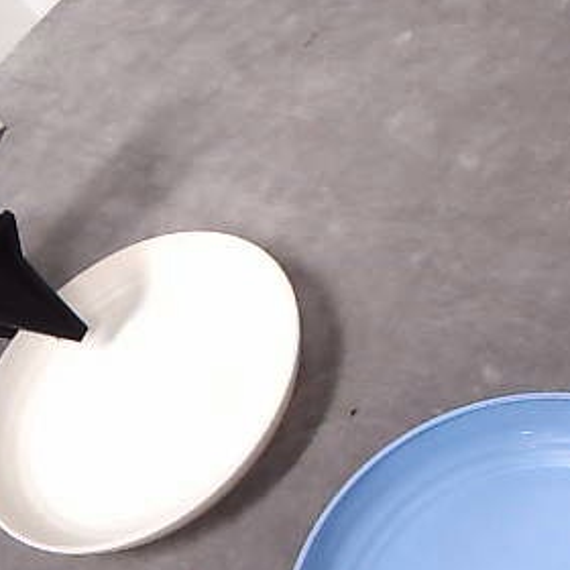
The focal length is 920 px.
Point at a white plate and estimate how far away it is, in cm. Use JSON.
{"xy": [112, 434], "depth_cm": 49.1}
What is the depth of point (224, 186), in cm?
59.6
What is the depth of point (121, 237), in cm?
61.0
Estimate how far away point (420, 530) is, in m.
0.378
